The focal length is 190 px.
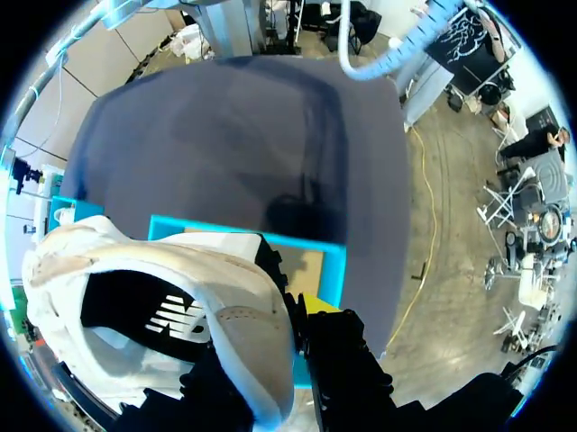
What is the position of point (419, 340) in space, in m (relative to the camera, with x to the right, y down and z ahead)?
(1.197, 1.088, 1.147)

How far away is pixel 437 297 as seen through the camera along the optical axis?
1185 millimetres

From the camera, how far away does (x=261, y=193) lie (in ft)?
1.499

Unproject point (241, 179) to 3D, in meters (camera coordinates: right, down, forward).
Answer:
(-0.115, -0.102, 0.460)

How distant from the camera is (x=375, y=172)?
466 mm

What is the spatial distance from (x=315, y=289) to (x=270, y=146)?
0.377m

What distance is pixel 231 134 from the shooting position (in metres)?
0.474

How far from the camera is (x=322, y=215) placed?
1.483 feet

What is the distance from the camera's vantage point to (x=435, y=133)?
1.343 meters

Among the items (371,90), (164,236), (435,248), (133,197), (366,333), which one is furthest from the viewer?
(435,248)

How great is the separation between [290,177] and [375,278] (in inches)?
13.22

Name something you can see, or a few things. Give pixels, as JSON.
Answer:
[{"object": "white shoe", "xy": [171, 296]}]

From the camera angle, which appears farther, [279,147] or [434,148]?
[434,148]

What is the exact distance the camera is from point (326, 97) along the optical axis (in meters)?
0.491

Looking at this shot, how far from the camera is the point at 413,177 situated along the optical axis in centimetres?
128.3

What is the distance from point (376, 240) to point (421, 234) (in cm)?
115.4

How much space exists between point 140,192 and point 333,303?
601 millimetres

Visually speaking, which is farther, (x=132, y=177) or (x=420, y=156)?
(x=420, y=156)
